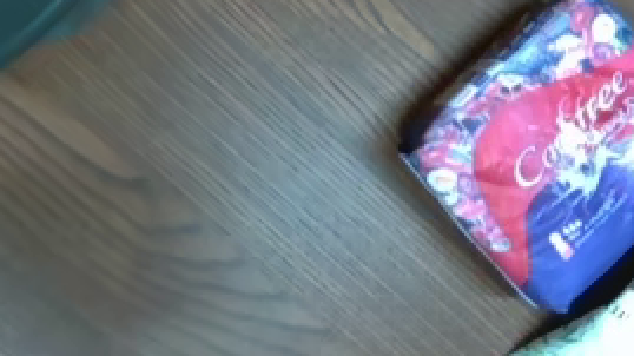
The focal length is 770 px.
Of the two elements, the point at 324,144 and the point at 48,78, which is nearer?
the point at 48,78

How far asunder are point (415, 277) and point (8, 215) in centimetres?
22.6

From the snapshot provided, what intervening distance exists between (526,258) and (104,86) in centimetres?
23.4

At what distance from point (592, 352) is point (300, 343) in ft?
0.506

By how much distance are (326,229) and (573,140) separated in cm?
13.5

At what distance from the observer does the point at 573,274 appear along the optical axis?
39.5 centimetres

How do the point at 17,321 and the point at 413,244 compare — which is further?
the point at 413,244

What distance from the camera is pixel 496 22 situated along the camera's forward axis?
17.50 inches

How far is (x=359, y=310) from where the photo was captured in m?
0.433

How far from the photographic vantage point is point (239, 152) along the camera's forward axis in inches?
16.40

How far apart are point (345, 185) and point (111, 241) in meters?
0.131

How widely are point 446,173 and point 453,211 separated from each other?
2.0 centimetres

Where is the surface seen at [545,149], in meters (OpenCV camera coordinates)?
(0.111, -0.014, 0.387)

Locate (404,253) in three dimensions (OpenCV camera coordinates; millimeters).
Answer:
(48, 43, 437)

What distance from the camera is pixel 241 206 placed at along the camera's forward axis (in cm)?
41.7

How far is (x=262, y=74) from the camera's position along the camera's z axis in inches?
16.45

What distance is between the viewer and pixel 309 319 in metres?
0.427

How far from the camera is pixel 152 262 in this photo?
40.8 cm

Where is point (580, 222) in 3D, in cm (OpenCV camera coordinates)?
(12.9, 2.2, 39.0)

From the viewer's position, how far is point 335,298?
0.430 metres

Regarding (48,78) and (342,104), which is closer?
(48,78)
